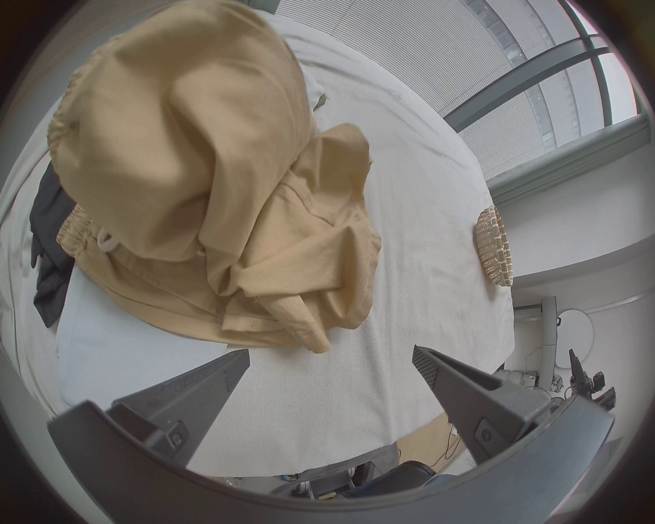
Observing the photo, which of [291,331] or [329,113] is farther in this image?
[329,113]

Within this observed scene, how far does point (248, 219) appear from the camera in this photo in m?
0.081

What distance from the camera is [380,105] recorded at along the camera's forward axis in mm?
376

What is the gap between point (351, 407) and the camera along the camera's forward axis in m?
0.180

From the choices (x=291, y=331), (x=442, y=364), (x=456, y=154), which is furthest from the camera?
(x=456, y=154)

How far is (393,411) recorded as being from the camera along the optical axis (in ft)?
0.675

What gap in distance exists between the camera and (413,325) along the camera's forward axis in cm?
25.7

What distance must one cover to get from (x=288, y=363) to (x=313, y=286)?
0.091 metres

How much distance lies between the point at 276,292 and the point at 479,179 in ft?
4.318

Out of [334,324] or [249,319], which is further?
[334,324]

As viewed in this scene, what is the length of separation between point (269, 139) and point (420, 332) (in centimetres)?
31.8

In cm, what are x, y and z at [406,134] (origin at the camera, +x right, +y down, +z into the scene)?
(22.2, -35.2, 39.7)

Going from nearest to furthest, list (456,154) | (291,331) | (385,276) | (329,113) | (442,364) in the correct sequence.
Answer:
(442,364), (291,331), (385,276), (329,113), (456,154)

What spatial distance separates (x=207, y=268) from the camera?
0.117m

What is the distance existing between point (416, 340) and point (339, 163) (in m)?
0.276

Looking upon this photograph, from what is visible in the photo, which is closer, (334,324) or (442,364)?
(442,364)

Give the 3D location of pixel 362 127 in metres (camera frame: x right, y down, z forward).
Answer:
(0.075, -0.278, 0.308)

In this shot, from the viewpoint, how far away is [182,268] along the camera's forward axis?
11.6 cm

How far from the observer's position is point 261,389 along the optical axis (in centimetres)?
14.2

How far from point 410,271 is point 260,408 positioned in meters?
0.280

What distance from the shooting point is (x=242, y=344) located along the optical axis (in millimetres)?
142

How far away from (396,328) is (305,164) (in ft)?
0.780

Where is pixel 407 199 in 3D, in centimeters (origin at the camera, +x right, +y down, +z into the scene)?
(15.8, -12.1, 31.6)
